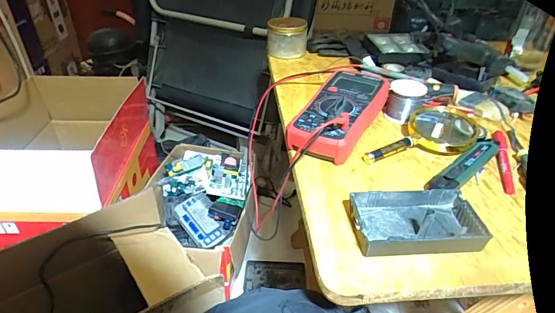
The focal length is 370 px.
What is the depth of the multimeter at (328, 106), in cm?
53.5
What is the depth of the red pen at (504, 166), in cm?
48.9
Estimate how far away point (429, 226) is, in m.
0.370
